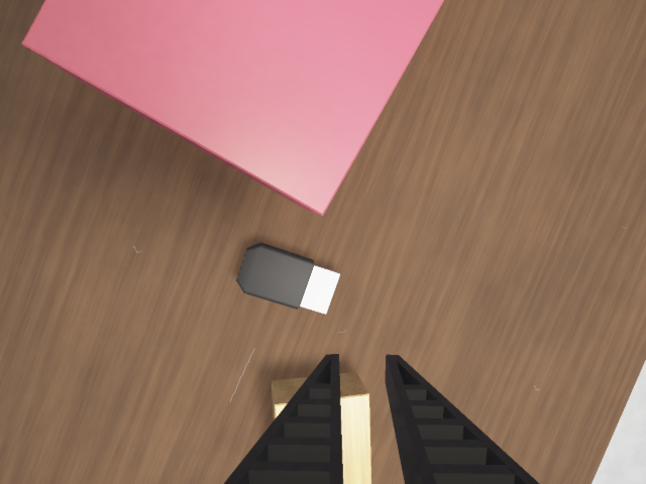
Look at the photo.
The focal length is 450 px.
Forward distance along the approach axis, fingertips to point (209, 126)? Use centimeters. 5.8 centimetres
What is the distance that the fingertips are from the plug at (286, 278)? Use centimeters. 10.7 centimetres
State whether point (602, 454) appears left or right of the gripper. right
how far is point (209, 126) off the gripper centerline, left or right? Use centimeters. 6.1 centimetres to the left
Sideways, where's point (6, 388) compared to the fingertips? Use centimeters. 18.2 centimetres to the left
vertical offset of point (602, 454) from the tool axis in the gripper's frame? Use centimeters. 13.7 centimetres down
